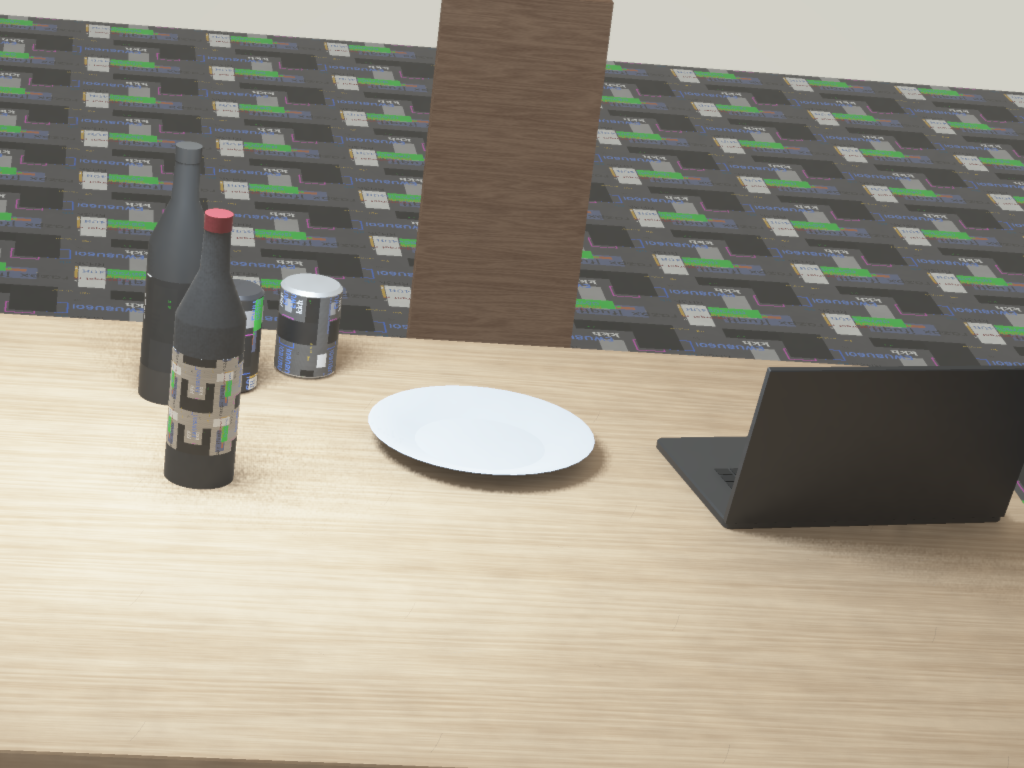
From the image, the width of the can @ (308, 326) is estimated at 0.07 m.
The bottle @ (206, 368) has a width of 0.07 m.
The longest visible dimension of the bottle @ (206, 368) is 0.31 m.
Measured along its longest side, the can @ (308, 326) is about 0.12 m.
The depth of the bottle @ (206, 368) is 3.11 m.
